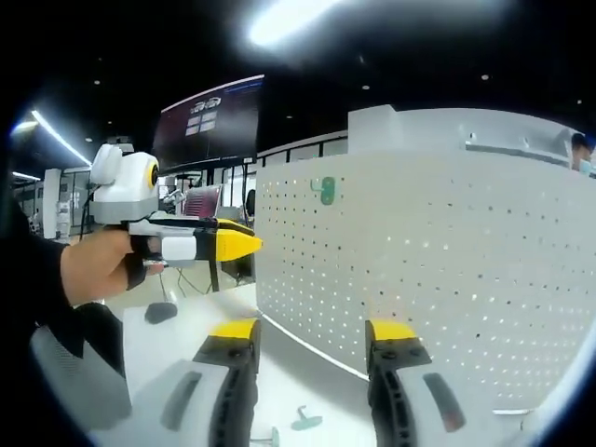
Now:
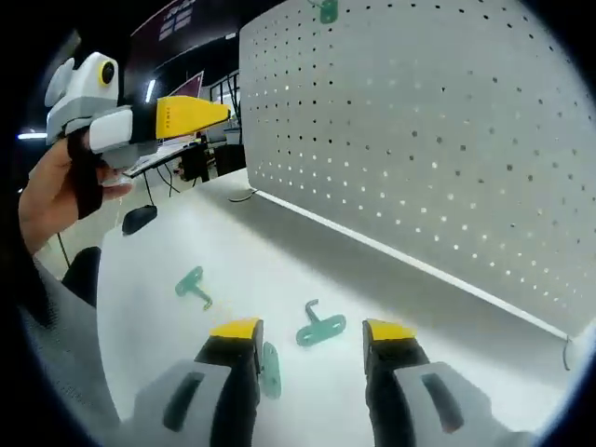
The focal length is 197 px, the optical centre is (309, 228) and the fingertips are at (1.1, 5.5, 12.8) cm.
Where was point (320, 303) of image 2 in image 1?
[308, 408]
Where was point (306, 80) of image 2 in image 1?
[308, 238]
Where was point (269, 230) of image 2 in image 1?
[269, 347]
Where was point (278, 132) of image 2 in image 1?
[283, 273]
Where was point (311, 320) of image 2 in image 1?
[301, 418]
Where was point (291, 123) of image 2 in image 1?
[294, 268]
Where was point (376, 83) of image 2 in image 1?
[359, 253]
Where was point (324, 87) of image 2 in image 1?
[320, 247]
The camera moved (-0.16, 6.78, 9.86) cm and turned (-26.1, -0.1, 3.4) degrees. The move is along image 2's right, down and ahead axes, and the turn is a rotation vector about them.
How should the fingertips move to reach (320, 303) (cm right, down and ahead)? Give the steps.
Match in image 1: (308, 408)
Lens distortion: too large to triangulate
Depth ≈ 18.5 cm
Right of the camera ≈ 1.1 cm
Down from the camera ≈ 7.4 cm
Offset = (right, down, depth) − fingertips = (1.1, 7.4, 18.5) − (1.1, 5.5, 12.8) = (0.0, 1.9, 5.7) cm
Between the fingers? no
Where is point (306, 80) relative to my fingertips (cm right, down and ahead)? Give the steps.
Match in image 1: (308, 238)
Lens distortion: too large to triangulate
Depth ≈ 20.2 cm
Right of the camera ≈ -0.4 cm
Down from the camera ≈ -19.2 cm
Offset = (right, down, depth) − fingertips = (-0.4, -19.2, 20.2) − (1.1, 5.5, 12.8) = (-1.5, -24.7, 7.4) cm
Between the fingers? no
